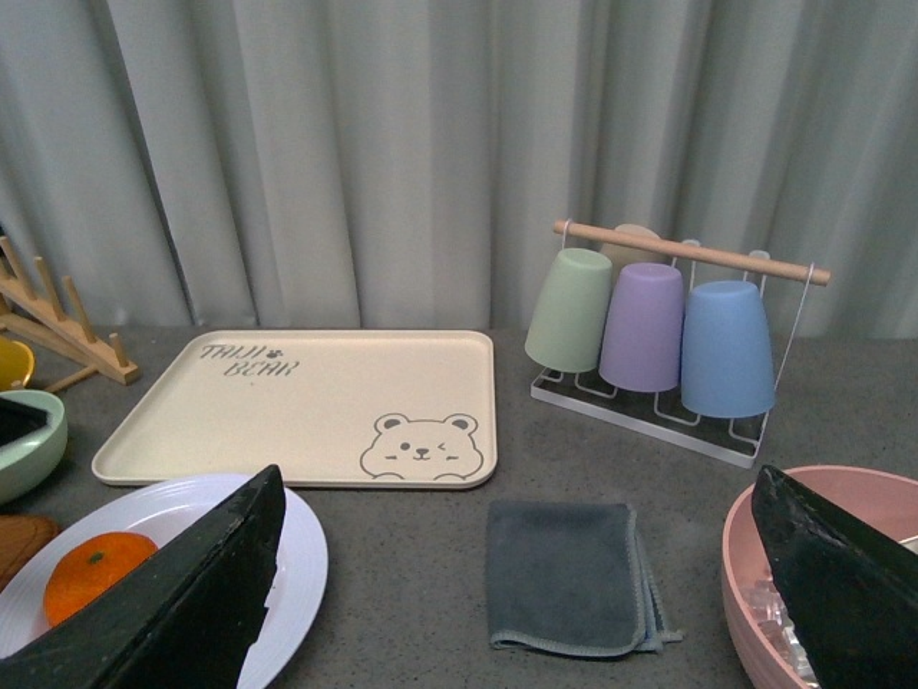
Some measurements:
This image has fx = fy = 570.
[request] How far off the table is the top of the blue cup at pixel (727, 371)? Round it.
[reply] ~16 cm.
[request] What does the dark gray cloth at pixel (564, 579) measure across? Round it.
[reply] ~12 cm.
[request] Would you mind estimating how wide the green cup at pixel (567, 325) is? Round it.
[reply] ~7 cm.
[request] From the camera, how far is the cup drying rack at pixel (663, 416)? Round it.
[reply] ~59 cm.
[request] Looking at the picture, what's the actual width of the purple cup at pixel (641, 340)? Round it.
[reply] ~7 cm.
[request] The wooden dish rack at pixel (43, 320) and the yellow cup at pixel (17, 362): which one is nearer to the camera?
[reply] The yellow cup.
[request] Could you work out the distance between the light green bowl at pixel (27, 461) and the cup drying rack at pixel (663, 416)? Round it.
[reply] ~59 cm.
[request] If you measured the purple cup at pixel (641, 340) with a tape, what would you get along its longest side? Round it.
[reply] ~12 cm.
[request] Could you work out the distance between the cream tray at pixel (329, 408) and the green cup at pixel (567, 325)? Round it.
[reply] ~27 cm.
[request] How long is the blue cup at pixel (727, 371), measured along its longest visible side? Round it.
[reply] ~12 cm.
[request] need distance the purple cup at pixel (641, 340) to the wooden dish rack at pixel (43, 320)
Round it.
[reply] ~71 cm.
